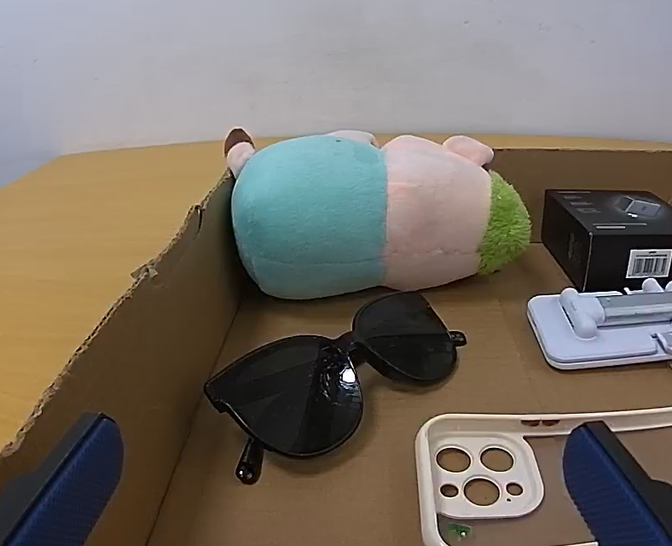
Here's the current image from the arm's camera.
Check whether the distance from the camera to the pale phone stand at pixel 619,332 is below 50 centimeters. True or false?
True
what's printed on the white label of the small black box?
a barcode
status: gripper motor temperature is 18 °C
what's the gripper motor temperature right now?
18 °C
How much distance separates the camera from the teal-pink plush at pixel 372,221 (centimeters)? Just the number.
29.2
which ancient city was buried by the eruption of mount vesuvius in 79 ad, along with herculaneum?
pompeii
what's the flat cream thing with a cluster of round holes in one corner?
it's a phone case with camera cutouts.
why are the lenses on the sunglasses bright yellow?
they're not yellow, they're black
